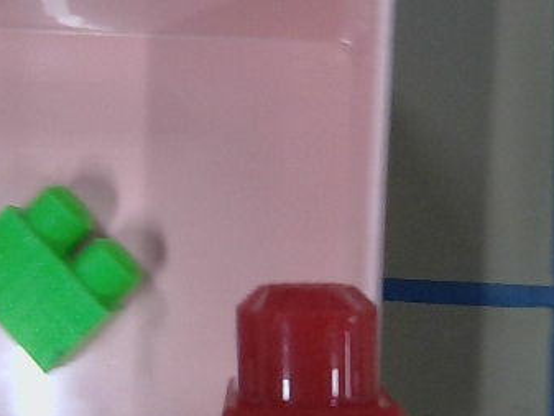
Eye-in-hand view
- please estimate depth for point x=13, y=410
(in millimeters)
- Somewhere near 355 mm.
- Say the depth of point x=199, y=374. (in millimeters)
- About 348 mm from the camera.
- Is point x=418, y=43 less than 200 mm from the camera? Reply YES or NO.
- NO
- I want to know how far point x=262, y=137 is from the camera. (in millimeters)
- 350 mm.
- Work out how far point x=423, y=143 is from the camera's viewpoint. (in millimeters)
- It's 345 mm away.
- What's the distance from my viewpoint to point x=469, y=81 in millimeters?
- Around 345 mm.
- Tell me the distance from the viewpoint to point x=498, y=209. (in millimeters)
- Around 341 mm.
